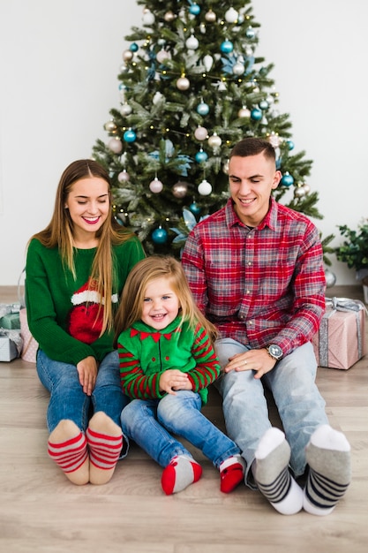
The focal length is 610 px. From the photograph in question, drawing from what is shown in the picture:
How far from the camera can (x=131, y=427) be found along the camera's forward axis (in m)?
1.75

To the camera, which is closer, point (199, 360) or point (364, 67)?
point (199, 360)

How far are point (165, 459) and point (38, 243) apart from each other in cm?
92

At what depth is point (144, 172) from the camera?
282 cm

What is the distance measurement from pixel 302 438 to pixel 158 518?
0.44m

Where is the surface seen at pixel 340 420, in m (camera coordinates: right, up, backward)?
(0.51, -0.47, -2.00)

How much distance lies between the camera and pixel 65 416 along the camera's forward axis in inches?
70.2

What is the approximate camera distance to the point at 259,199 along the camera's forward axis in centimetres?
205

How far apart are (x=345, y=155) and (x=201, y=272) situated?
2048mm

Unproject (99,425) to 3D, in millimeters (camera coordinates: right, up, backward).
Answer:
(-214, -376, -1544)

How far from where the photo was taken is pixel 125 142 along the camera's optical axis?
2990 millimetres

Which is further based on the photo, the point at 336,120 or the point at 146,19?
the point at 336,120

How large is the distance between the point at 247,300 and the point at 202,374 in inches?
15.3

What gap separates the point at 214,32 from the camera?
9.43ft

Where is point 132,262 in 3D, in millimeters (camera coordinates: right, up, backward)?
(-184, 49, -2201)

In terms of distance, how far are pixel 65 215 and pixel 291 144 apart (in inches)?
53.5

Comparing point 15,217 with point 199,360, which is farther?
point 15,217

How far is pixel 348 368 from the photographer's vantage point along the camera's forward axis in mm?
2502

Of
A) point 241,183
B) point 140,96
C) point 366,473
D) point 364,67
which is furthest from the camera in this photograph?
point 364,67

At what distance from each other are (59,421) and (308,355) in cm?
84

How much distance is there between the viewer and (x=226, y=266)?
2148 millimetres

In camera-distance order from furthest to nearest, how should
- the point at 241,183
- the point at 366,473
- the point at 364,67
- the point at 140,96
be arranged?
the point at 364,67
the point at 140,96
the point at 241,183
the point at 366,473

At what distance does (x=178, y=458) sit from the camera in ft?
5.26
